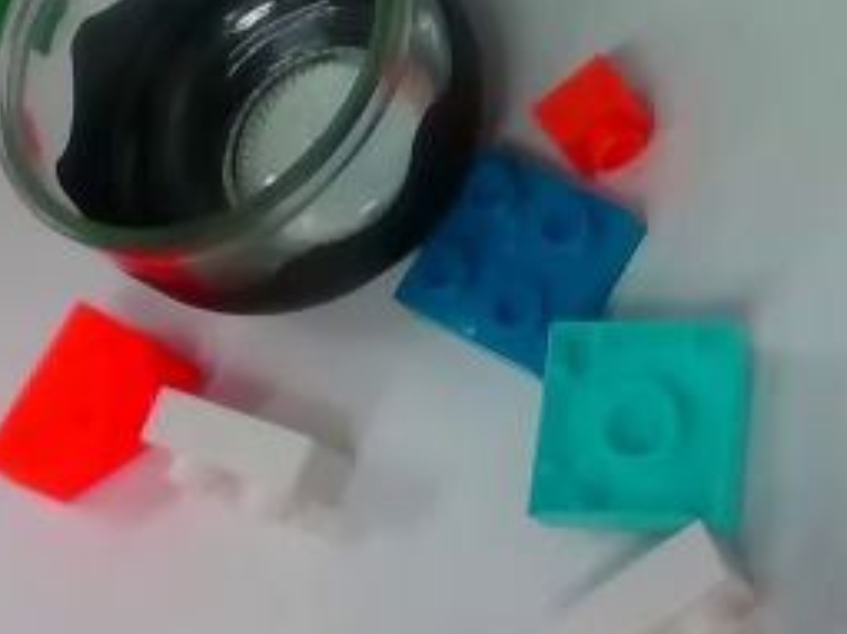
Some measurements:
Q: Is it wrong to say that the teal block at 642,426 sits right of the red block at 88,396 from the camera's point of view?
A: no
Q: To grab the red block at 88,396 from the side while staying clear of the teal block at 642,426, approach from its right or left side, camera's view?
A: left
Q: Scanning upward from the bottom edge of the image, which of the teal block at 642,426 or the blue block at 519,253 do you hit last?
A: the blue block
